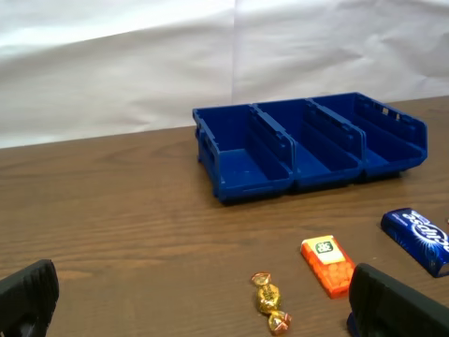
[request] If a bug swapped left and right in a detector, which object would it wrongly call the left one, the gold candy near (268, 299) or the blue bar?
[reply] the blue bar
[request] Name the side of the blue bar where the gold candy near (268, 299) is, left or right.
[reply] left
